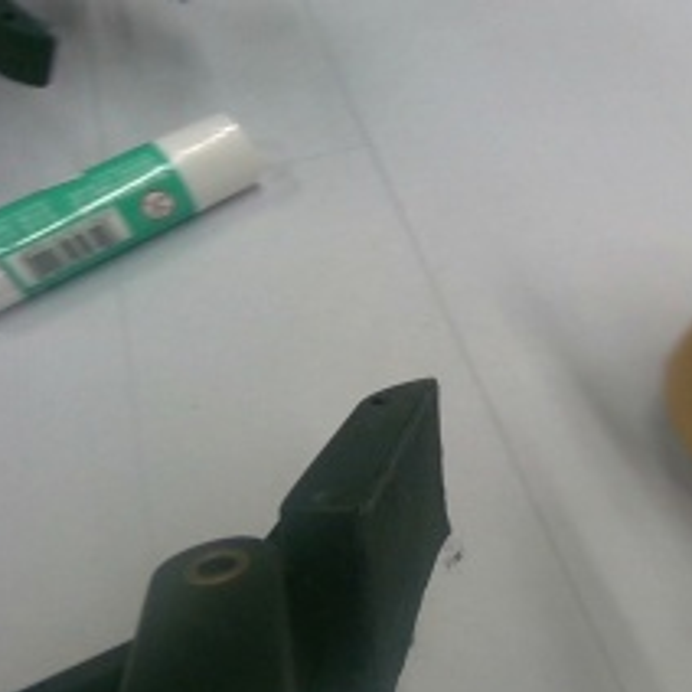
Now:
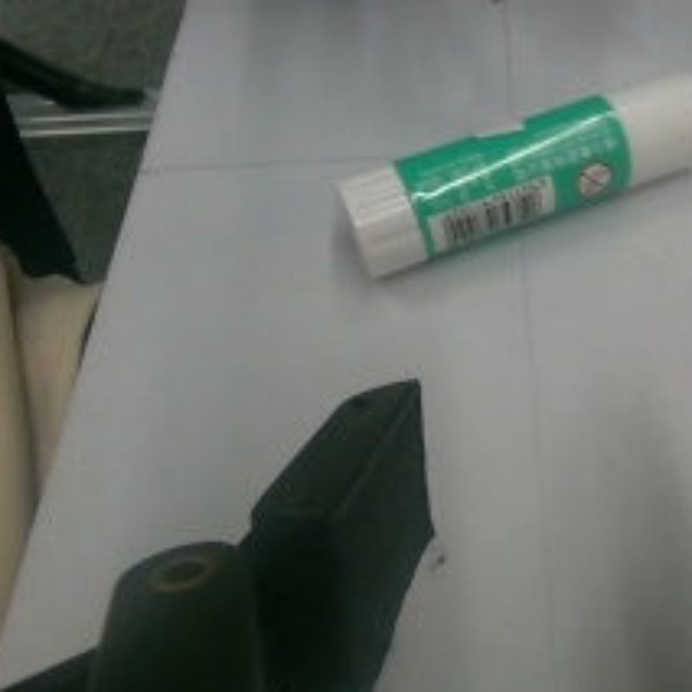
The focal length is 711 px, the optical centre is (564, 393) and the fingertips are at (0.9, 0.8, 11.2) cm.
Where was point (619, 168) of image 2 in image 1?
[178, 192]
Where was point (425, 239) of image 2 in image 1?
[11, 277]
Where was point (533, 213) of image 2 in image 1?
[113, 240]
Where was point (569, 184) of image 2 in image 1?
[134, 211]
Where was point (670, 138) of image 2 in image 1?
[218, 163]
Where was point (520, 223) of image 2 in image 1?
[108, 251]
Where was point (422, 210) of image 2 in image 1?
out of view
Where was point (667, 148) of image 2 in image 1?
[218, 171]
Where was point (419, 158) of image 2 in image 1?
out of view
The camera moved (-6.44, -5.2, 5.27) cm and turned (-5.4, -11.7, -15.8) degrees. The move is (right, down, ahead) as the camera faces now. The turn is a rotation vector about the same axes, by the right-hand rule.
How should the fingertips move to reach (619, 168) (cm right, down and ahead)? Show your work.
Same point in image 1: (178, 192)
Lens distortion: small
Without the rotation = (178, 192) rotated by (5.4, 11.7, 15.8) degrees = (411, 61)
Shift in x = 411 − 619 = -208 px
Pixels from centre = 411 − 564 = -153 px
Depth = (focal length × move right − pixels from centre × move ahead) / shift = (711 × (-6.44) − (-153) × 5.27) / (-208) = (-4578.84 − (-806.31)) / (-208) = -3772.53 / (-208) = 18.1 cm
Right of the camera = (x − centre x) × depth / focal length = (619 − 564) × 18.1 / 711 = 1.4 cm
Down from the camera = (y − centre y) × depth / focal length = (168 − 393) × 18.1 / 711 = -5.7 cm
From the fingertips = (right, down, depth) − fingertips = (1.4, -5.7, 18.1) − (0.9, 0.8, 11.2) = (0.5, -6.5, 6.9) cm
Between the fingers? no
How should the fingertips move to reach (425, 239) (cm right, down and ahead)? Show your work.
Same point in image 1: (11, 277)
Lens distortion: small
Without the rotation = (11, 277) rotated by (5.4, 11.7, 15.8) degrees = (256, 110)
Shift in x = 256 − 425 = -169 px
Pixels from centre = 256 − 564 = -308 px
Depth = (focal length × move right − pixels from centre × move ahead) / shift = (711 × (-6.44) − (-308) × 5.27) / (-169) = (-4578.84 − (-1623.16)) / (-169) = -2955.68 / (-169) = 17.5 cm
Right of the camera = (x − centre x) × depth / focal length = (425 − 564) × 17.5 / 711 = -3.4 cm
Down from the camera = (y − centre y) × depth / focal length = (239 − 393) × 17.5 / 711 = -3.8 cm
From the fingertips = (right, down, depth) − fingertips = (-3.4, -3.8, 17.5) − (0.9, 0.8, 11.2) = (-4.3, -4.6, 6.3) cm
Between the fingers? no
